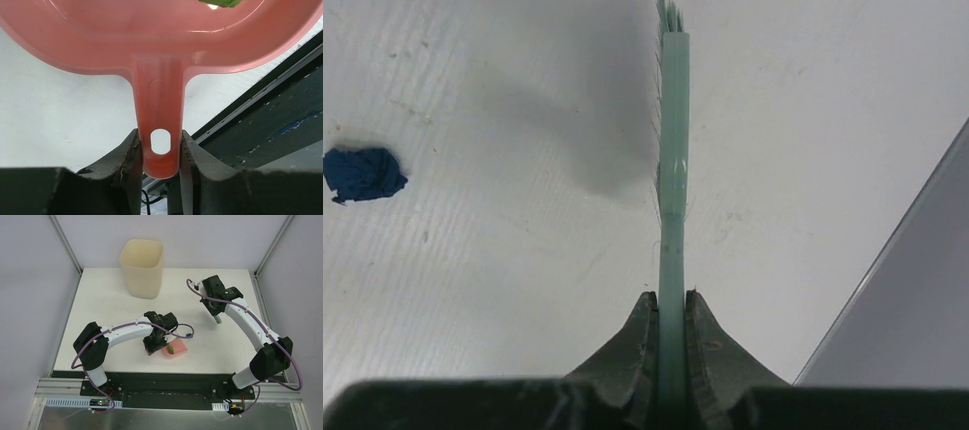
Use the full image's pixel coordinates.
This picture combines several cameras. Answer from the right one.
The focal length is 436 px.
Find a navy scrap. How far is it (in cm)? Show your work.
Position in the image: (363, 174)
Opposite edges: (360, 148), (367, 200)
Size in pixels = √((367 - 360)² + (200 - 148)²) = 52 px
Physical size ≈ 2.8 cm
Depth = focal length · physical size / size in pixels = 436 · 2.8 / 52 = 23.5 cm
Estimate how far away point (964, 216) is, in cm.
41.4
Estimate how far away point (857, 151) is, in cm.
37.3
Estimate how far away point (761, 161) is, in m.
0.339
